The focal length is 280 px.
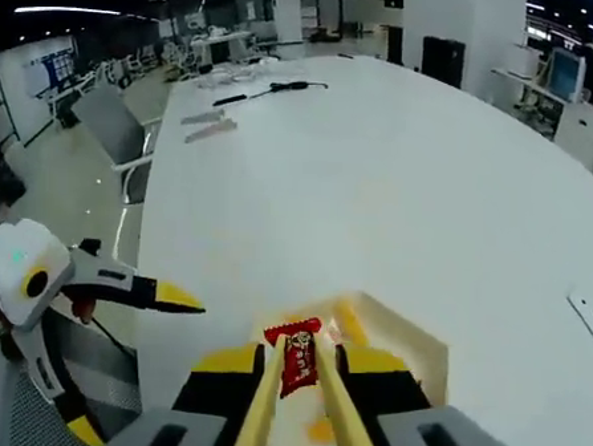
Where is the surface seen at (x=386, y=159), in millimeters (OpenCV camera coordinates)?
(184, -130, 543)

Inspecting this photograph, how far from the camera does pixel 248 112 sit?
797mm

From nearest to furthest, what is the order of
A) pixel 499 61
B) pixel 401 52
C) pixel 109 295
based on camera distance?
pixel 109 295
pixel 499 61
pixel 401 52

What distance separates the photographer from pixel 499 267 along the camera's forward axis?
325 mm

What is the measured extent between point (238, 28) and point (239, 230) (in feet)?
20.602

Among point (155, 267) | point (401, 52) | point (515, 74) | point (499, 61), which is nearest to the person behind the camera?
point (155, 267)

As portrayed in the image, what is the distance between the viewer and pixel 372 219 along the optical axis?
417mm

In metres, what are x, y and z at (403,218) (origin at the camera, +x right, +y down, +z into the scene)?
(0.167, -0.007, 0.414)

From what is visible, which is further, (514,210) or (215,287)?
(514,210)

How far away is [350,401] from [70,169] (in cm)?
393.7

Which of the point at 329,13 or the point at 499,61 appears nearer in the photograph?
the point at 499,61

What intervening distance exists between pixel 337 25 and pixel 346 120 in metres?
6.048

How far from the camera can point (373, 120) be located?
698mm

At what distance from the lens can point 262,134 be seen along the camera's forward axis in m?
0.666

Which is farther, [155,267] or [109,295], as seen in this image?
[155,267]

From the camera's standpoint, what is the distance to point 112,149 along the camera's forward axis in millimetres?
1030

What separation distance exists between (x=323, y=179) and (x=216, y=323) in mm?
312

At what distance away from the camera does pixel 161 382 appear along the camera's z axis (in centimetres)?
24.9

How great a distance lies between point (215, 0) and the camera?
4.431 meters

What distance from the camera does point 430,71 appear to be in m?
2.163

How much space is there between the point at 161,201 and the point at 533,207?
0.738 metres

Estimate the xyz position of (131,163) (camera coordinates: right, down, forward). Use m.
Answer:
(-0.696, -0.248, 1.019)

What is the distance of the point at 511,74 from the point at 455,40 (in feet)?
2.114
